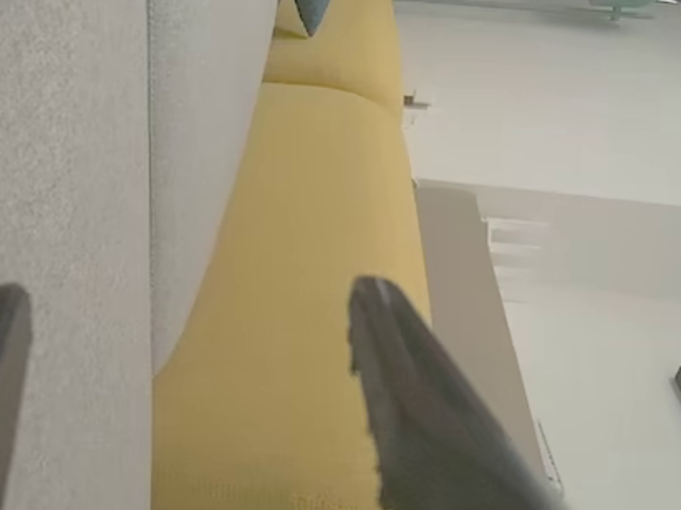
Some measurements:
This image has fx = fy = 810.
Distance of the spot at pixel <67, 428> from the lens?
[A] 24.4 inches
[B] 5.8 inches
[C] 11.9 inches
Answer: [C]
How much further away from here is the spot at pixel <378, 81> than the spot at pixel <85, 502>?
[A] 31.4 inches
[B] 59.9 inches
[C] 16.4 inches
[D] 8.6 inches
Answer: [B]
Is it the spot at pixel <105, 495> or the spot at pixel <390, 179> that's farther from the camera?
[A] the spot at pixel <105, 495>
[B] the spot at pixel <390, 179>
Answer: [B]
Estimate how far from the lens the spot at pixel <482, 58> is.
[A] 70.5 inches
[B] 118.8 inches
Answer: [B]
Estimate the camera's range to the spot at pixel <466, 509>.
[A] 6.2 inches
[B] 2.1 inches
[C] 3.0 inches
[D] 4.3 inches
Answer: [C]
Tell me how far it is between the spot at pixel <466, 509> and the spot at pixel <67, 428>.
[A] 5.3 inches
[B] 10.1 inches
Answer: [B]
